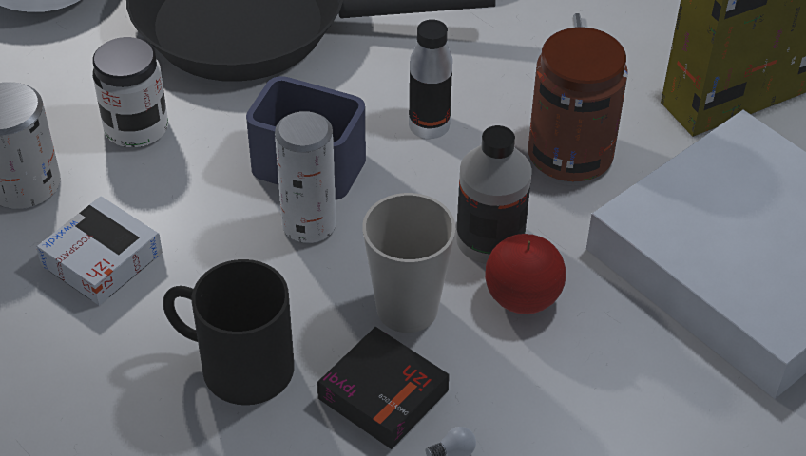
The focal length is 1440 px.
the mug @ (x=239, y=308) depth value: 130 centimetres
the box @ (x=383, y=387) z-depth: 126 centimetres
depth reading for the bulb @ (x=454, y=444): 123 centimetres
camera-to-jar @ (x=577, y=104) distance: 138 centimetres
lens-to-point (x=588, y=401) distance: 129 centimetres
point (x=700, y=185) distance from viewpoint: 139 centimetres
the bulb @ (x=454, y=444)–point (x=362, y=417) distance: 8 centimetres
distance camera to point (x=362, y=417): 125 centimetres
